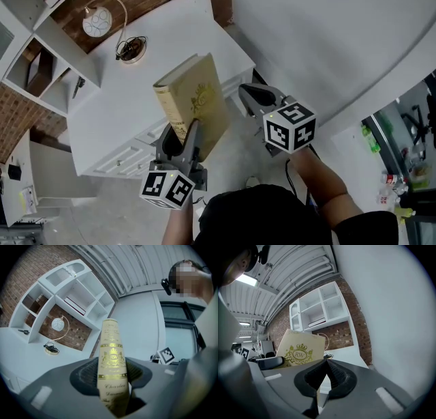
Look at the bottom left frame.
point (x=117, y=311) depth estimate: 1.320 metres
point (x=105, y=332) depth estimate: 0.108 metres
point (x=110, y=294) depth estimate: 1.293 metres
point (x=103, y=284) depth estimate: 1.083 metres
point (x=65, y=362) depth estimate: 0.378 metres
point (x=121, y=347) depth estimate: 0.096 metres
